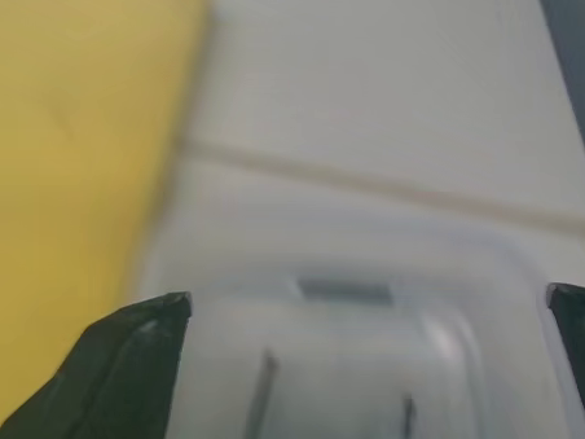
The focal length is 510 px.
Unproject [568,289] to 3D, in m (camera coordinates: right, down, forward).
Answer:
(0.052, 0.013, 0.091)

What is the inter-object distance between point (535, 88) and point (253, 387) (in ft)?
0.893

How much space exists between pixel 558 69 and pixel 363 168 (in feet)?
0.631

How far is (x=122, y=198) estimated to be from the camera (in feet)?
0.681

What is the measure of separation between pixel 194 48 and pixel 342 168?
98 millimetres

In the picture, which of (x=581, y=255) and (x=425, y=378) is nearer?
(x=425, y=378)

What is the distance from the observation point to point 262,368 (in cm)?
18.2

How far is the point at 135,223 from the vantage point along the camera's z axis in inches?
7.96

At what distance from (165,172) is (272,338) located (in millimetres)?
85

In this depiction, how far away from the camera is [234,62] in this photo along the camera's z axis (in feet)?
0.895

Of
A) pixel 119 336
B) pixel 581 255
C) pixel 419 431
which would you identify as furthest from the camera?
pixel 581 255

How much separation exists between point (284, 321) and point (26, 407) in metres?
0.131

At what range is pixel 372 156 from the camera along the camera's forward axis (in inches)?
10.33

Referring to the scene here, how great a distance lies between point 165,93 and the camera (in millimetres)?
246

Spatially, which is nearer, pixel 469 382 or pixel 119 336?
pixel 119 336

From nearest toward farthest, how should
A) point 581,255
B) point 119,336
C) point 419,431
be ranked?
point 119,336 < point 419,431 < point 581,255

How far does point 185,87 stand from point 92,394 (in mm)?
207

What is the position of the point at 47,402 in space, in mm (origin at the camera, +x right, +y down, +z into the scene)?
(-31, 23, 64)

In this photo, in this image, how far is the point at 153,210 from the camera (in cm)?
20.8

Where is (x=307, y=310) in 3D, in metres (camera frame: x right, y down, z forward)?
(0.006, 0.035, 0.193)

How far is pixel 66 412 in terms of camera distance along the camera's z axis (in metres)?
0.062

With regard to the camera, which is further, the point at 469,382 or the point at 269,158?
the point at 269,158

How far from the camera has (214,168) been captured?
229 mm
